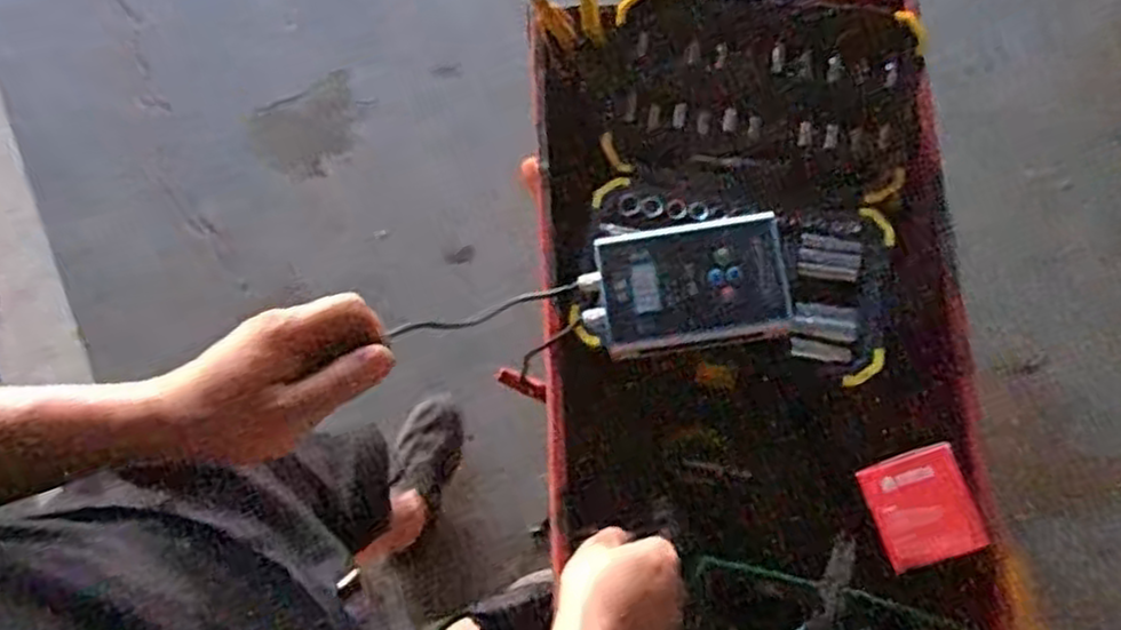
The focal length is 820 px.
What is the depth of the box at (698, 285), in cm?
65.8
